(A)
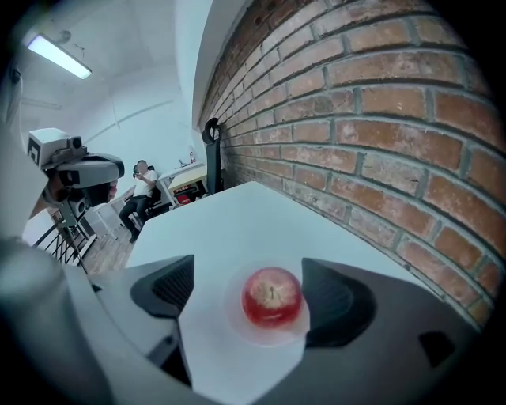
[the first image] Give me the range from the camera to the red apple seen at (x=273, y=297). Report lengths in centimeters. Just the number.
10.9
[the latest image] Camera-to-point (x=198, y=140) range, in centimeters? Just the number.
203.0
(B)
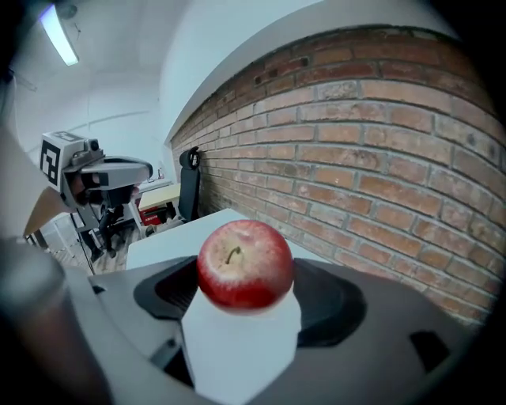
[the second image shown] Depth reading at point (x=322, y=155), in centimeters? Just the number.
29.1
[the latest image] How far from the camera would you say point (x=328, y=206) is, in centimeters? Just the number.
31.8
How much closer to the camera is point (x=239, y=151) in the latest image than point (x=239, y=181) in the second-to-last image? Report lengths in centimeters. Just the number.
35.3
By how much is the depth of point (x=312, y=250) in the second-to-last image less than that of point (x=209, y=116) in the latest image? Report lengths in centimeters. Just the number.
42.1
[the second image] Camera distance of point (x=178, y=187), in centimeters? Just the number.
135.0
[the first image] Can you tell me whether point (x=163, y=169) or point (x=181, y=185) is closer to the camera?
point (x=181, y=185)
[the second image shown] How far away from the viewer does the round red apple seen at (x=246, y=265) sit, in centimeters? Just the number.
6.5
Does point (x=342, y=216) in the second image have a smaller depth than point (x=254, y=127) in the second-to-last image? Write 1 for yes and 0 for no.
1
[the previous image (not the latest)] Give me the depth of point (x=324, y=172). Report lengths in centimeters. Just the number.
26.0
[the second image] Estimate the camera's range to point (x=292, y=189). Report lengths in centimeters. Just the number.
39.9
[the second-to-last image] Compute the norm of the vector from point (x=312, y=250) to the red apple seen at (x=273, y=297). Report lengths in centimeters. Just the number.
16.3
